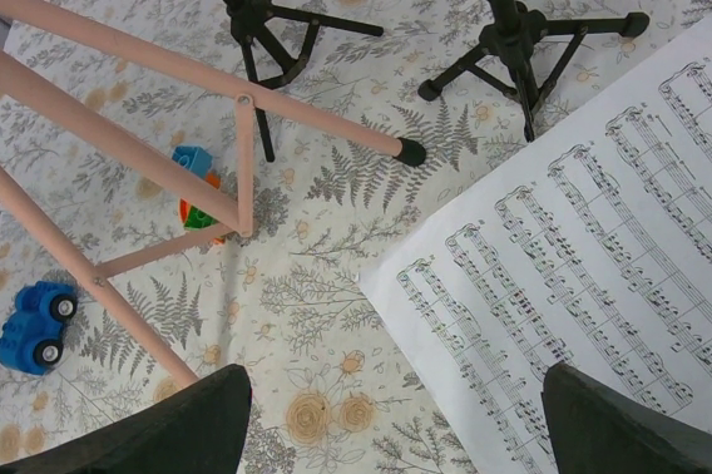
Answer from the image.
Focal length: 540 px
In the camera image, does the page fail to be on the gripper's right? no
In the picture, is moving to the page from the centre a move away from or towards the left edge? away from
